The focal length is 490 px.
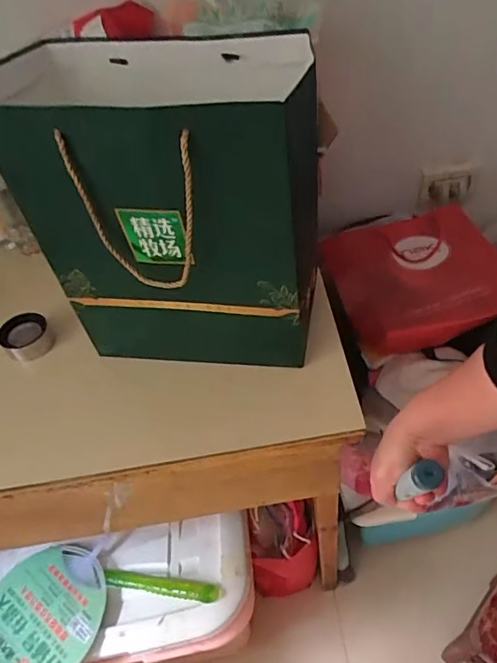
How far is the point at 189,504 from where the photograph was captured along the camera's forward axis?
0.708 m

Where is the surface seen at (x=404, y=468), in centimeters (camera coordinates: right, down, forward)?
(15.9, 14.0, 47.6)

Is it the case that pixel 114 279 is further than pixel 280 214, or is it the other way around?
pixel 114 279

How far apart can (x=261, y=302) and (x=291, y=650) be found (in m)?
0.999

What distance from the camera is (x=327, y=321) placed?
73.6 cm

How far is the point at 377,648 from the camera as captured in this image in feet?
3.620

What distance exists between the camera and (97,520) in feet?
2.384

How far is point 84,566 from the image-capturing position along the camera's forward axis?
2.707ft

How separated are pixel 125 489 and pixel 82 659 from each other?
30.9 centimetres

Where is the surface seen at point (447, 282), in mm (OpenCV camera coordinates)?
(327, -80, 788)

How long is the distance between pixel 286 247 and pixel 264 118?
136 mm

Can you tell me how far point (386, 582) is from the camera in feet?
3.896

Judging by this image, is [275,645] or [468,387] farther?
[275,645]

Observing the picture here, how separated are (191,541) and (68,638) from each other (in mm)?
239

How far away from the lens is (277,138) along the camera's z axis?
42.5 centimetres

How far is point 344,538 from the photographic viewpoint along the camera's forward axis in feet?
3.812

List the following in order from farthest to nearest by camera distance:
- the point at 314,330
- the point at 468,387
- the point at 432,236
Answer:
the point at 432,236 → the point at 314,330 → the point at 468,387

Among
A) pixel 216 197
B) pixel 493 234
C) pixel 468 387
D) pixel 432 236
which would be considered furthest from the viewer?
pixel 493 234

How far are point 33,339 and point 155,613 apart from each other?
46.9cm

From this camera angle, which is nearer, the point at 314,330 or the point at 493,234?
the point at 314,330

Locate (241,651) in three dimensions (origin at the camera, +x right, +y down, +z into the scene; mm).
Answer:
(-20, 794, 1133)

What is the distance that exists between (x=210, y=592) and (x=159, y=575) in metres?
0.110

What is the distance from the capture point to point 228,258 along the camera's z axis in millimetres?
536
